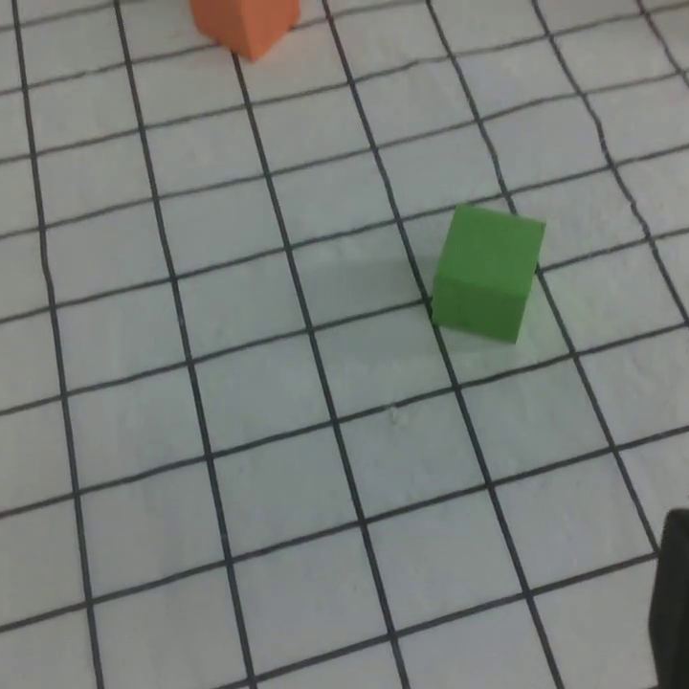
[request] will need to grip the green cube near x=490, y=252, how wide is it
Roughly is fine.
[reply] 3cm
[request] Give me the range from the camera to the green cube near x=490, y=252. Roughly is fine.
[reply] 31cm
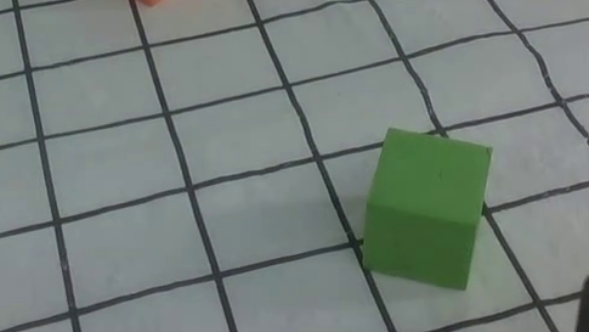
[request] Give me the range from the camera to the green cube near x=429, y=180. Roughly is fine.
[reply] 34cm
